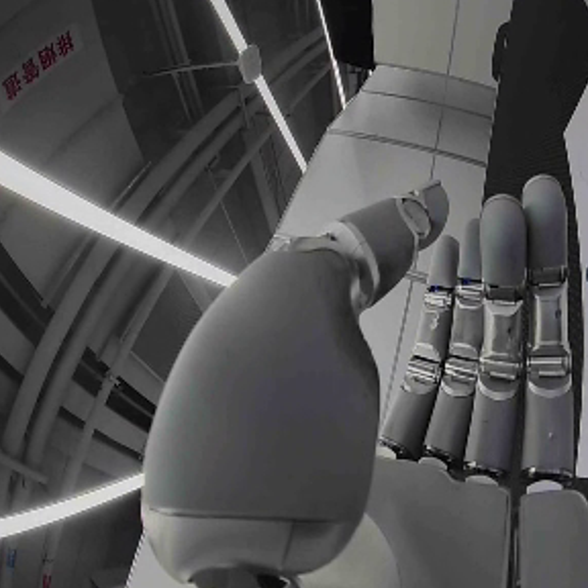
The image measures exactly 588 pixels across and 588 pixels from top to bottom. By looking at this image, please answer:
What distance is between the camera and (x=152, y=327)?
2.26m

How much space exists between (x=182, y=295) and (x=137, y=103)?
140.4 centimetres

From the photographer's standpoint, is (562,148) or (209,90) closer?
(562,148)

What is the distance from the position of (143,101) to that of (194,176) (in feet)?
2.60

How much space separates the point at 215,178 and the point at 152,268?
859mm

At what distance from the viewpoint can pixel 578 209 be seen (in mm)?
195

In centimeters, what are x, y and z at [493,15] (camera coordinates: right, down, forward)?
(110.7, -140.9, 106.0)

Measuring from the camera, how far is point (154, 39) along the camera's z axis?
6.745ft

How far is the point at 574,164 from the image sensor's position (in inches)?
8.23

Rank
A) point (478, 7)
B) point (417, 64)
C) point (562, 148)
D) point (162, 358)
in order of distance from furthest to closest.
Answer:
point (162, 358), point (417, 64), point (478, 7), point (562, 148)

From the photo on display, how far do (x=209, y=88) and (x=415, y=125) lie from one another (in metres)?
1.94

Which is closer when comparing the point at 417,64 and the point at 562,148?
the point at 562,148

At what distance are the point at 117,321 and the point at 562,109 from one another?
7.651 feet

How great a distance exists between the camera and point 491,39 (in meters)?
1.19

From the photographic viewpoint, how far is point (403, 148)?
5.538 feet

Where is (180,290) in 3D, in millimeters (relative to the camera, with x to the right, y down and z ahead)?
(-1022, -24, 2442)

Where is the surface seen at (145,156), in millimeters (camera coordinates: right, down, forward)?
(-1307, -914, 2164)

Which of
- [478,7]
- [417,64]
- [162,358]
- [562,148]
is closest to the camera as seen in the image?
[562,148]

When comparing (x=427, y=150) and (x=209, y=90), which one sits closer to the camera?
(x=427, y=150)

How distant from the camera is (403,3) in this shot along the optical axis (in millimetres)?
1374

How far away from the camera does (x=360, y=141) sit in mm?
1852

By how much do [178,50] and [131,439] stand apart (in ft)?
9.03

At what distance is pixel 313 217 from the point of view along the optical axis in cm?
166.5
